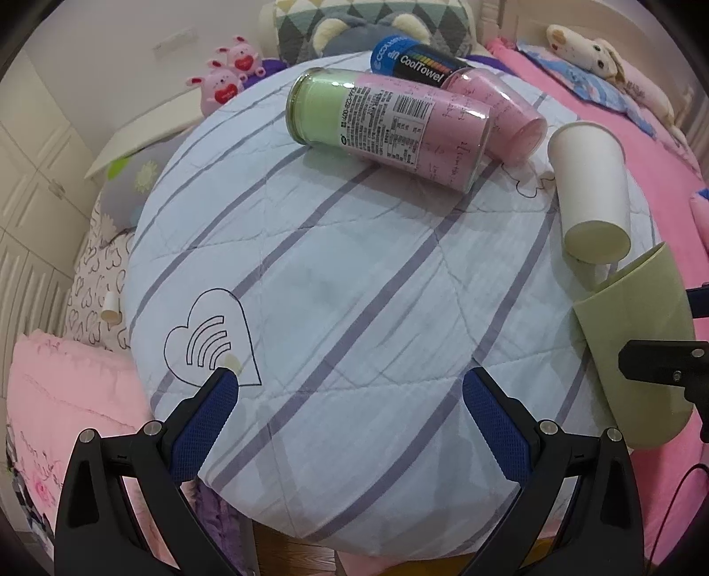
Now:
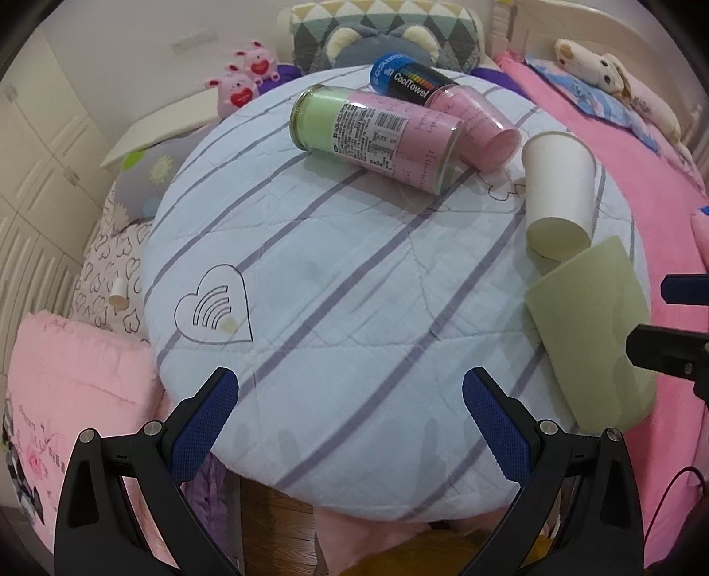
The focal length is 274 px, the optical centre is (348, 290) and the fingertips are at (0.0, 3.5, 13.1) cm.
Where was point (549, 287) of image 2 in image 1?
[606, 298]
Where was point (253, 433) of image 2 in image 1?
[274, 489]
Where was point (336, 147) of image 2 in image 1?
[344, 138]
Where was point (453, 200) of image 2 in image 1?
[482, 199]
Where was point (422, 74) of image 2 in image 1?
[433, 56]
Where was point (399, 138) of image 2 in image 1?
[424, 127]
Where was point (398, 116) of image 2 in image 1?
[421, 100]
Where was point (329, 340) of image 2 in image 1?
[357, 379]
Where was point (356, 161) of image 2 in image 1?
[368, 154]
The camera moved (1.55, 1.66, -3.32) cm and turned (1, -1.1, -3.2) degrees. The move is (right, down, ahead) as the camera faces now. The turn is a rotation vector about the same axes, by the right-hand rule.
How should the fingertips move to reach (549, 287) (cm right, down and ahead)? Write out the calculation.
In image 1: (606, 298)
Lens distortion: too large to triangulate
Depth by eye ≈ 12.1 cm
Right of the camera ≈ 11.0 cm
Down from the camera ≈ -0.2 cm
Offset = (right, down, depth) - fingertips = (11.0, -0.2, 12.1) - (0.0, 3.5, 13.1) = (11.0, -3.7, -1.0) cm
Between the fingers? no
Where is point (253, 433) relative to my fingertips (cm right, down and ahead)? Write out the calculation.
In image 1: (274, 489)
Lens distortion: too large to triangulate
Depth by eye ≈ 14.2 cm
Right of the camera ≈ -5.8 cm
Down from the camera ≈ 8.6 cm
Offset = (right, down, depth) - fingertips = (-5.8, 8.6, 14.2) - (0.0, 3.5, 13.1) = (-5.8, 5.1, 1.1) cm
Between the fingers? no
